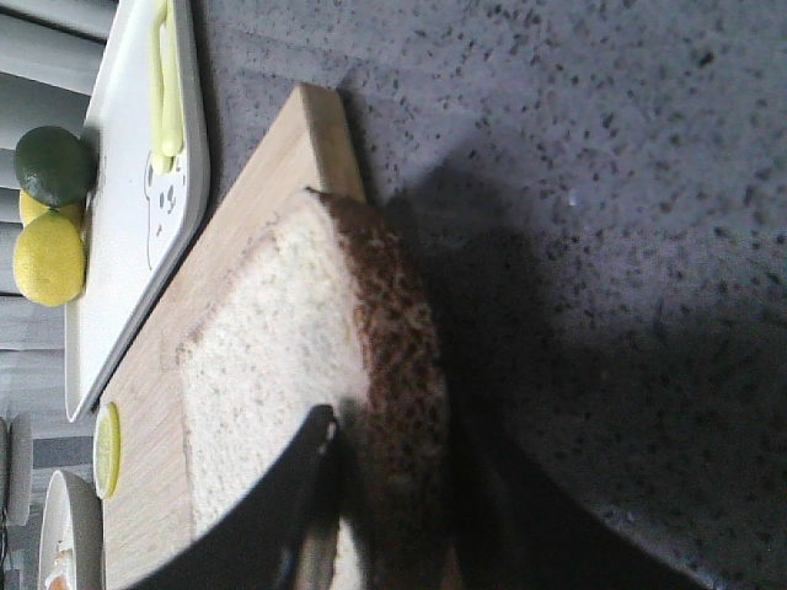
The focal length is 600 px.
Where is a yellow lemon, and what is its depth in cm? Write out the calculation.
Position in the image: (51, 251)
Edges: (49, 210), (49, 305)
Span in pixels = 305 − 210 = 95 px
Actual span ≈ 8.9 cm
Depth = focal length × actual span ÷ span in pixels = 600 × 8.9 ÷ 95 = 56.2 cm
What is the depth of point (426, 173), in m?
0.175
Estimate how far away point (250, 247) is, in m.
0.164
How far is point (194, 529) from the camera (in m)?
0.236
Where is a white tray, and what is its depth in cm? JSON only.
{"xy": [143, 215], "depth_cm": 42.5}
